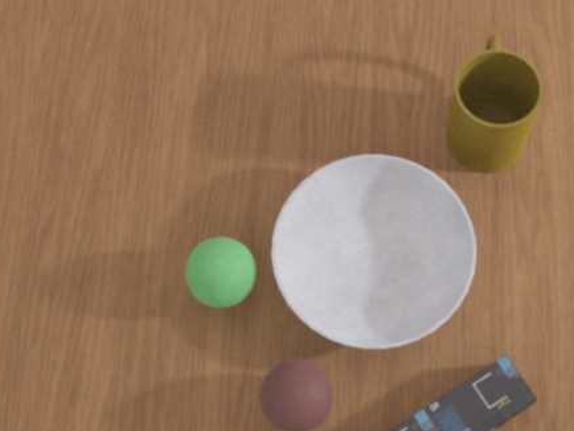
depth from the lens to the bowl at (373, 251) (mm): 987
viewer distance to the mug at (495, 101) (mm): 1027
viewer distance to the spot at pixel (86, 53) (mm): 1092
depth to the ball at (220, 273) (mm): 926
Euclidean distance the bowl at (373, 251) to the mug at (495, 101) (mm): 205
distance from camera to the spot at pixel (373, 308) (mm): 966
